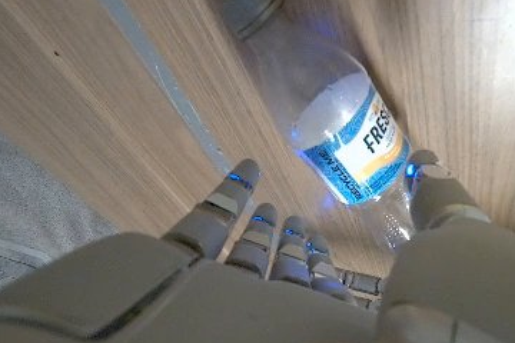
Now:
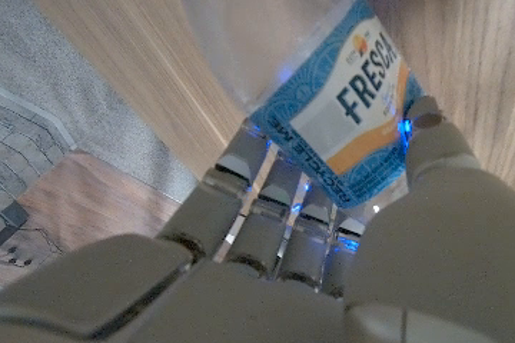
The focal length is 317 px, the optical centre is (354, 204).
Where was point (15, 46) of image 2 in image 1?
[7, 196]
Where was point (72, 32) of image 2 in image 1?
[65, 172]
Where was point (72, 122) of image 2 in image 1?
[60, 253]
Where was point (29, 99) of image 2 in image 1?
[19, 241]
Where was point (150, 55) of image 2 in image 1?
[146, 178]
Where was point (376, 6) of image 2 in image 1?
hidden
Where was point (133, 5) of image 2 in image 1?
[135, 143]
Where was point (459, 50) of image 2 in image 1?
[411, 135]
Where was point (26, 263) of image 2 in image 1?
out of view
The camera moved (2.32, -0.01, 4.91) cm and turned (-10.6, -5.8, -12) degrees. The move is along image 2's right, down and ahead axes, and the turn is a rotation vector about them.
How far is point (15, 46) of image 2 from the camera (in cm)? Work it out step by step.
In image 1: (7, 196)
Lens distortion: small, but non-square pixels can throw off triangulation
Depth ≈ 36.4 cm
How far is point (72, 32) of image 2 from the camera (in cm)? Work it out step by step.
In image 1: (65, 172)
Lens distortion: small, but non-square pixels can throw off triangulation
Depth ≈ 35.6 cm
